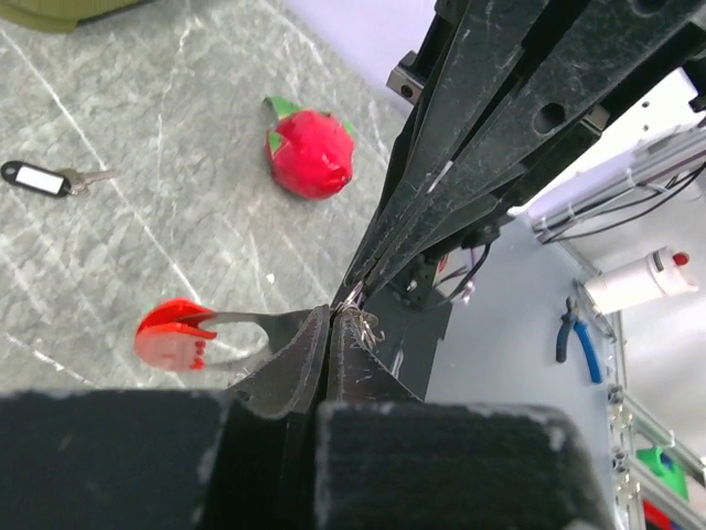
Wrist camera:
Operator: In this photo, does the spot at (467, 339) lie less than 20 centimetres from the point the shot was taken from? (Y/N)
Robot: N
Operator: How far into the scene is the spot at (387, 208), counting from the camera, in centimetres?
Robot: 13.7 centimetres
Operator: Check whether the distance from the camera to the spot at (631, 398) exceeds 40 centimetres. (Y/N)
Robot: Y
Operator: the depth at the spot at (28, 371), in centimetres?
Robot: 30.1 centimetres
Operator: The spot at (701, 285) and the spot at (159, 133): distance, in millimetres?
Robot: 1095 millimetres
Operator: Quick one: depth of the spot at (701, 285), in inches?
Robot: 36.8 inches
